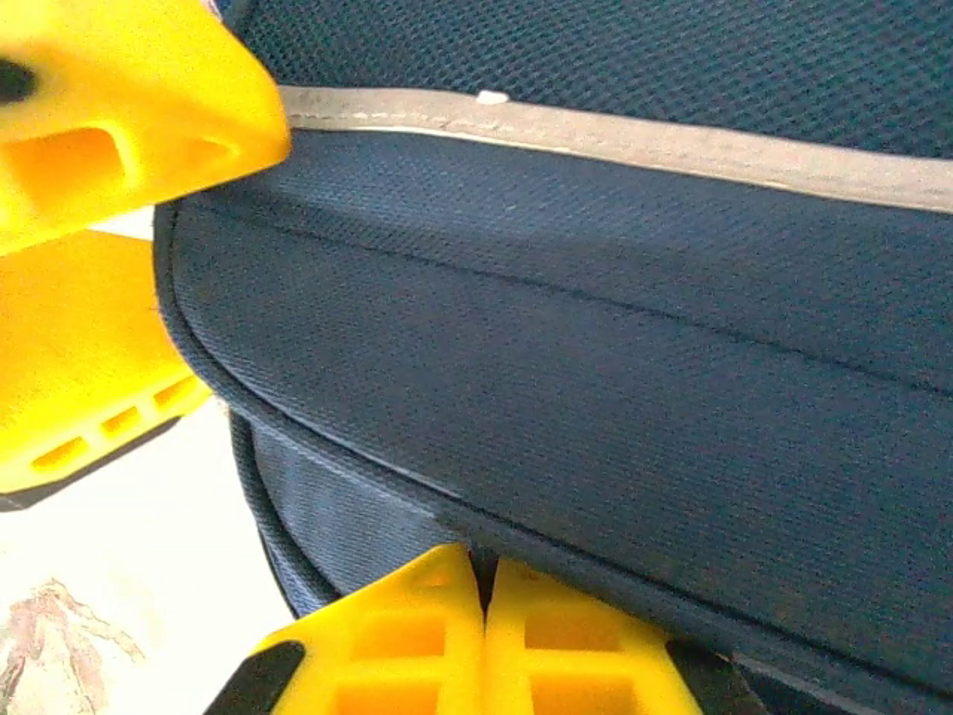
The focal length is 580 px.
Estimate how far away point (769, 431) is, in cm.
6.9
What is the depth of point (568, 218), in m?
0.079
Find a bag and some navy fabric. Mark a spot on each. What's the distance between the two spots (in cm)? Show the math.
Bag: pixel (581, 298), depth: about 8.0 cm
Navy fabric: pixel (766, 480), depth: about 6.7 cm
Gap in the image plane: about 2.9 cm
Depth gap = 8.0 - 6.7 = 1.3 cm
Distance = sqrt(gap in the image plane^2 + depth gap^2) = sqrt(2.9^2 + 1.3^2) = 3.2 cm
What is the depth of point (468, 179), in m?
0.084
